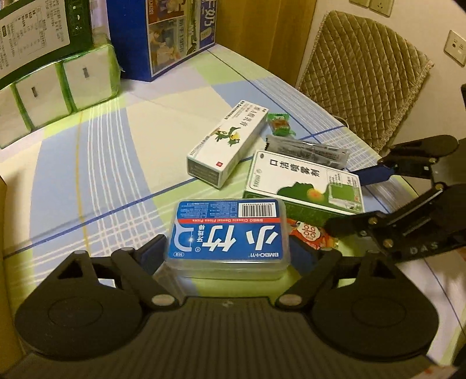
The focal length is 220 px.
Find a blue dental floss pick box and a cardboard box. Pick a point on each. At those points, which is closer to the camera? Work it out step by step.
Blue dental floss pick box: at (229, 238), depth ~ 13.3 cm
Cardboard box: at (316, 192), depth ~ 18.1 cm
Compare the depths: 13.3 < 18.1
Closer to the camera: blue dental floss pick box
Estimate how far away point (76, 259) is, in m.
0.074
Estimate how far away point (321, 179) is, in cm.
19.2
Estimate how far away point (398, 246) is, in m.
0.104
